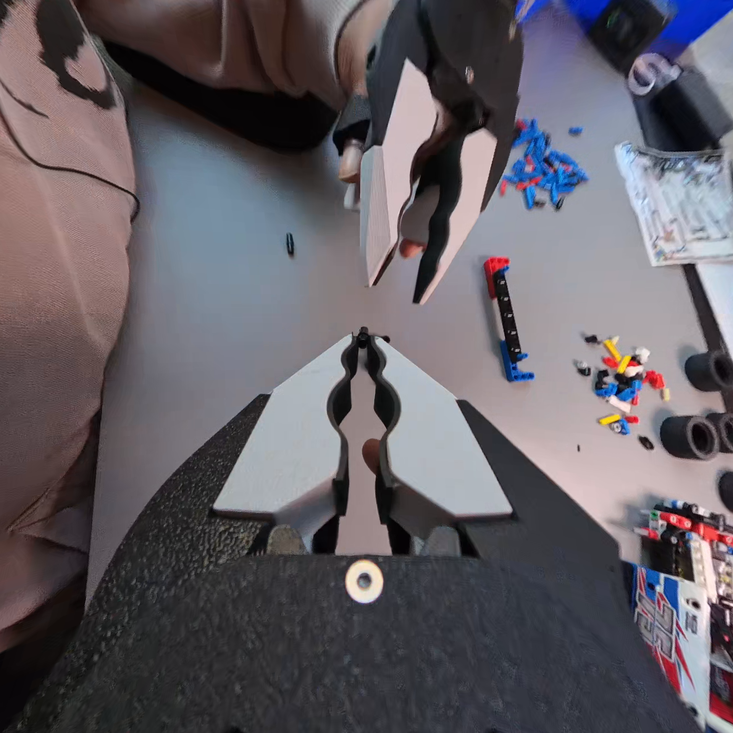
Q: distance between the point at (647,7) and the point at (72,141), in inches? 24.7 inches
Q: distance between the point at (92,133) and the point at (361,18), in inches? 6.7 inches
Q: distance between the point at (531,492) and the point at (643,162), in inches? 21.1 inches
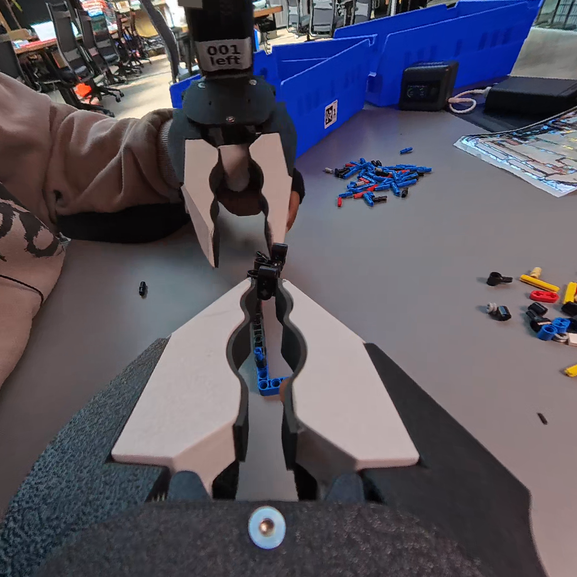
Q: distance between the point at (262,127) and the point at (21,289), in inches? 10.1 inches
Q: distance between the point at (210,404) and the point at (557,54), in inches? 188.7 inches
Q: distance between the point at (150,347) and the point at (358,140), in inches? 19.8 inches
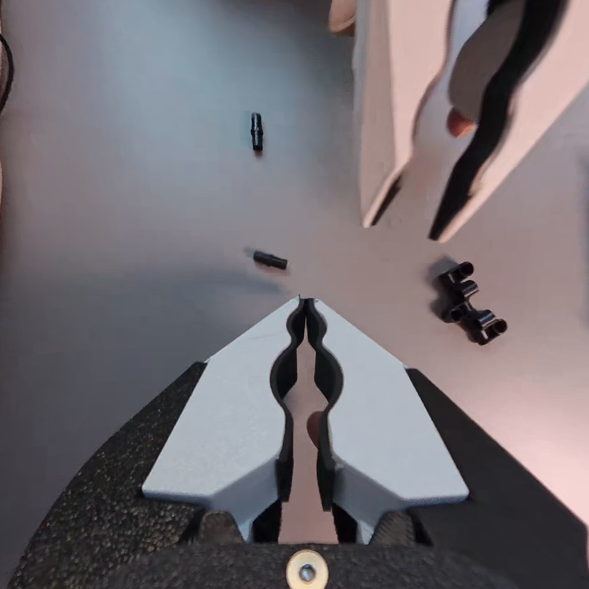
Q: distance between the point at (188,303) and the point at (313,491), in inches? 4.3 inches
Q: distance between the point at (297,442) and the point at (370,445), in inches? 3.9 inches
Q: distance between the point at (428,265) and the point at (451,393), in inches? 2.6 inches
